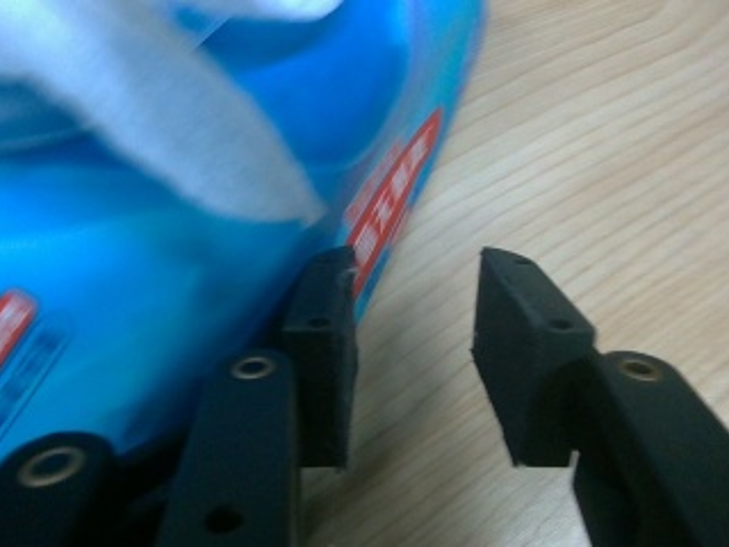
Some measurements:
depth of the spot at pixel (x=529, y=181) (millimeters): 148
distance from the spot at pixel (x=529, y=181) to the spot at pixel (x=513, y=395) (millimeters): 87
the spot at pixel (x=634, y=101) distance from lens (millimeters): 165
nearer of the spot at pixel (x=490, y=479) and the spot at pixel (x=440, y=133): spot at pixel (x=490, y=479)
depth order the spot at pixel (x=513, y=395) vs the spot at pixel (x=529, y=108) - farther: spot at pixel (x=529, y=108)
